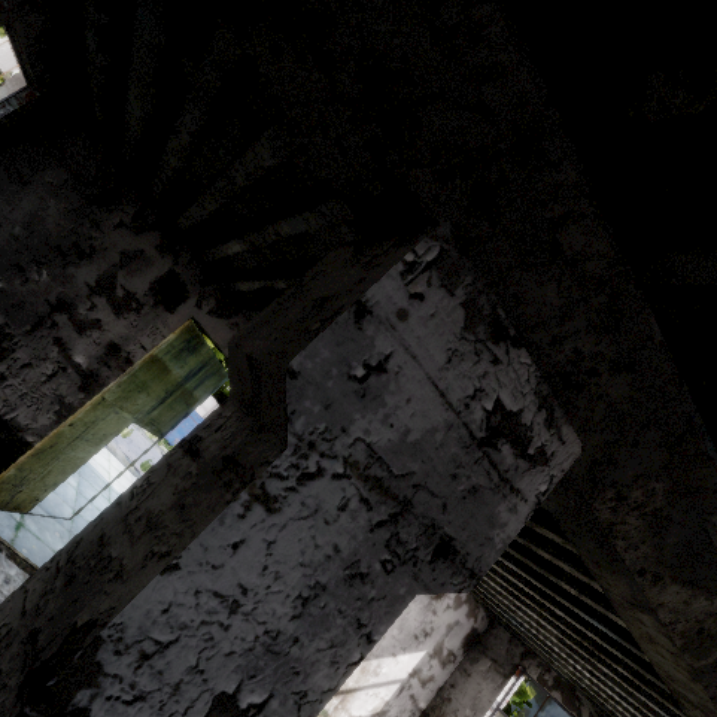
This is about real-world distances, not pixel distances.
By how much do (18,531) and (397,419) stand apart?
826 centimetres

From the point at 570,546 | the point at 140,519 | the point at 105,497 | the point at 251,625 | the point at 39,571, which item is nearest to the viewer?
the point at 251,625

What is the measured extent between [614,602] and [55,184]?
7.00 m

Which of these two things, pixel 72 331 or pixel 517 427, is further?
pixel 72 331

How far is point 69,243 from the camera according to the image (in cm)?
593

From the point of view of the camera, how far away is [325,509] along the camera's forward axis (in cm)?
110

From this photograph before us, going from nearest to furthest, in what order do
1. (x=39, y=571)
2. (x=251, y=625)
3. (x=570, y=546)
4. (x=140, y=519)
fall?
(x=251, y=625)
(x=140, y=519)
(x=39, y=571)
(x=570, y=546)

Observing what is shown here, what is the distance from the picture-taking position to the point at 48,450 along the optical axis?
665 centimetres

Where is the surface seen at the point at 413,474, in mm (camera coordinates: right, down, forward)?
(130, 280, 1209)

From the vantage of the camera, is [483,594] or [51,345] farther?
[483,594]

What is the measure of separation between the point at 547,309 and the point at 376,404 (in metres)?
0.65

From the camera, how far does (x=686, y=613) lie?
2.06m

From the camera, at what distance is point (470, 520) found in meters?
1.32

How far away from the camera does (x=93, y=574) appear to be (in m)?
1.10

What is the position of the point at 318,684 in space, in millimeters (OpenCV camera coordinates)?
(-99, 748, 1153)

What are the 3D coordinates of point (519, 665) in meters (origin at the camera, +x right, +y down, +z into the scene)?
(2.96, 5.71, 9.67)

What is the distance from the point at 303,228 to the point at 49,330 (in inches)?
181

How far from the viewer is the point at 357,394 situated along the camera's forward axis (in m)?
1.10

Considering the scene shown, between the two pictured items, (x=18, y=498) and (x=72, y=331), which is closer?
(x=72, y=331)

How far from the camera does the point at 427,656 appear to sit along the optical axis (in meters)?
9.86

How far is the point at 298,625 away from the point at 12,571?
22.7 feet

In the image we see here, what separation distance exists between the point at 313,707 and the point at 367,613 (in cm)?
23

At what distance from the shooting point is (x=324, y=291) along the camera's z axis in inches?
50.5
